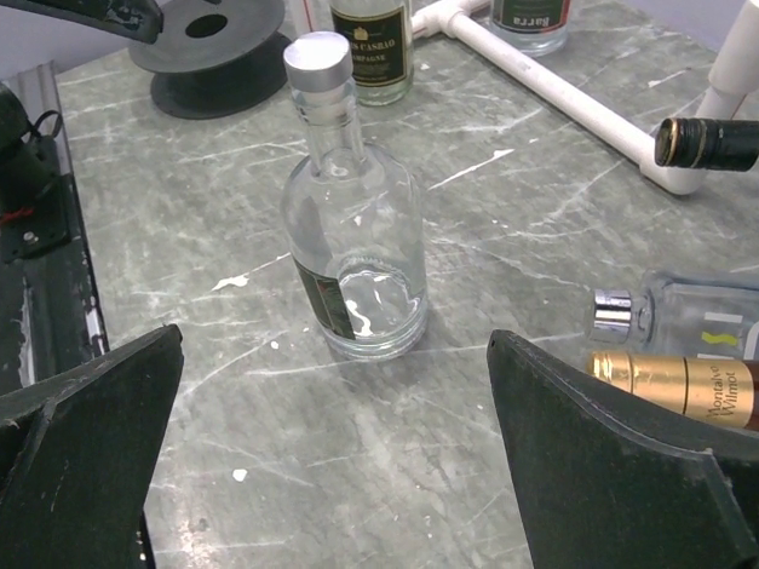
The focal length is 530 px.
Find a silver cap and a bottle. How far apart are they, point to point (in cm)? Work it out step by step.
Silver cap: pixel (318, 61), depth ≈ 24.7 cm
Bottle: pixel (351, 196), depth ≈ 30.7 cm
Gap across the image ≈ 5.7 cm
Depth gap = 30.7 − 24.7 = 6.0 cm
Straight-line distance = √(gap across the image² + depth gap²) = √(5.7² + 6.0²) = 8.3 cm
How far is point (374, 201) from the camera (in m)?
0.311
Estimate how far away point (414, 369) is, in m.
0.410
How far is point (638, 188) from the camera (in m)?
0.482
